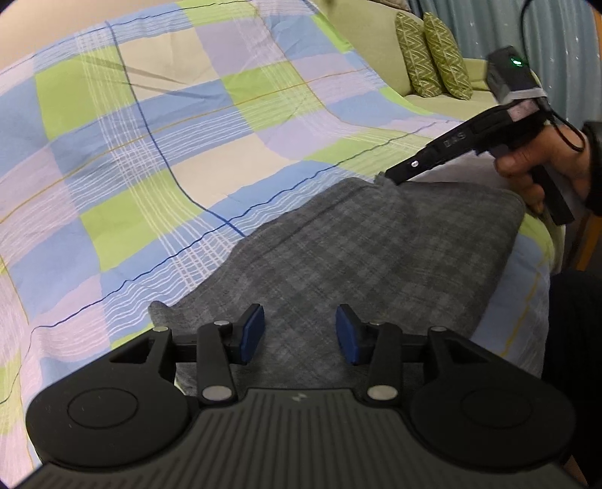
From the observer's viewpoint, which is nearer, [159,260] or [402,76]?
[159,260]

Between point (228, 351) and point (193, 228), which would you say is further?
point (193, 228)

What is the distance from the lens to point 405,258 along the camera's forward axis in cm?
18.5

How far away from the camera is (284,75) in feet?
1.755

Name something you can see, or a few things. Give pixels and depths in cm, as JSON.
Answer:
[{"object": "grey checked garment", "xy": [369, 256], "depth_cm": 19.6}, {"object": "green sofa", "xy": [369, 26], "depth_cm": 70.0}, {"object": "checked bedspread", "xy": [187, 124], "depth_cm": 44.3}]

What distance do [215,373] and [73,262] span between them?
0.416m

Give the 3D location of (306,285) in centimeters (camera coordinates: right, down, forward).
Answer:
(0.4, 2.7, 19.0)

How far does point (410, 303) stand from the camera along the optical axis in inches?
6.28

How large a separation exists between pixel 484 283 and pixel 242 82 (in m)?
0.551

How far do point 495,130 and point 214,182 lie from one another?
39.3cm

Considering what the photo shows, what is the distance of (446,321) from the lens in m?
0.139

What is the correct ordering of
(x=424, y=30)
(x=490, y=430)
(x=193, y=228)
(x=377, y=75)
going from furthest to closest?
(x=424, y=30) > (x=377, y=75) > (x=193, y=228) > (x=490, y=430)

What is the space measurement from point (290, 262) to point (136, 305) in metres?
0.158

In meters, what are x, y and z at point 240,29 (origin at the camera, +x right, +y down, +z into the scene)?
(-0.135, -0.482, 0.479)

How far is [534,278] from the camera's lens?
168 millimetres

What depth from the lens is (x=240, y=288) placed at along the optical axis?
0.203 m

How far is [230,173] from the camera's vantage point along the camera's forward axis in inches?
17.48

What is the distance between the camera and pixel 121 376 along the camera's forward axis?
0.056 metres
